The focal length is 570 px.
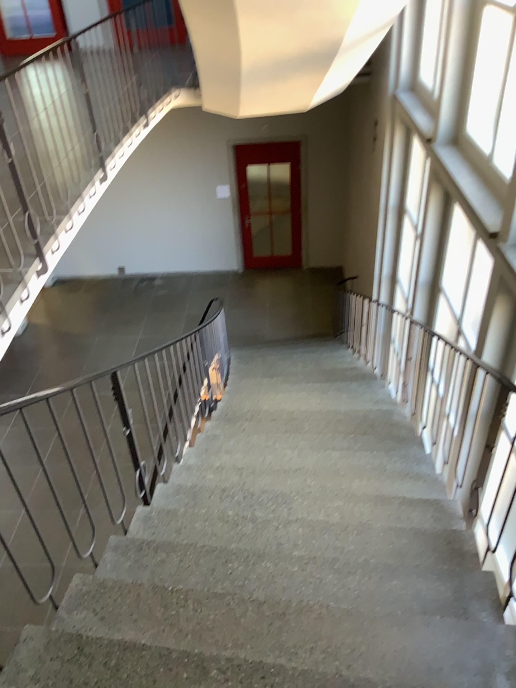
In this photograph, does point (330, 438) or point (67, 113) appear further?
point (330, 438)

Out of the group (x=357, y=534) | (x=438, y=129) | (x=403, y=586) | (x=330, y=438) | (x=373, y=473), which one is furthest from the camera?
(x=438, y=129)

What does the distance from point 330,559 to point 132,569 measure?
0.82 meters

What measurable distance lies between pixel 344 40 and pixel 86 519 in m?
3.77

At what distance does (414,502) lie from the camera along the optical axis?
297 cm

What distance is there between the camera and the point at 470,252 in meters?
4.03

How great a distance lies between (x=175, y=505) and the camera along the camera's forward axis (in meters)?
2.96

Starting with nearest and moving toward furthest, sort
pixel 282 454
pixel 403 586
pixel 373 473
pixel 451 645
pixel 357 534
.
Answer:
pixel 451 645 → pixel 403 586 → pixel 357 534 → pixel 373 473 → pixel 282 454

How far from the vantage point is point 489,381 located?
2.61 metres

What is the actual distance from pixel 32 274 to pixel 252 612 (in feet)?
7.05

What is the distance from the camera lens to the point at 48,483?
1.97 m

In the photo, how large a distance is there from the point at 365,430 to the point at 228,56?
9.51 ft

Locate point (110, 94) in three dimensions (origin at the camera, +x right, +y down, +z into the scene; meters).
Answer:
(-1.14, -1.89, 4.43)

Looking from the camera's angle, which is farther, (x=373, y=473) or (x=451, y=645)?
(x=373, y=473)

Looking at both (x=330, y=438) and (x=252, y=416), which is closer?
(x=330, y=438)

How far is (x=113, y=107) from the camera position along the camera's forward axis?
447 centimetres

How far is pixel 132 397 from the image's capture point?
2.73 metres

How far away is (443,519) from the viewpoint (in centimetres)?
279

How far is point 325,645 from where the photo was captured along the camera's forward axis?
74.3 inches

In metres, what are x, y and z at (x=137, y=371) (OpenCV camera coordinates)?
(-0.60, 0.17, 2.83)

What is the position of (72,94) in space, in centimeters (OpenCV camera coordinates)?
(-119, -156, 366)

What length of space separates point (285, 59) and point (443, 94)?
120cm

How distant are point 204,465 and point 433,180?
288 centimetres
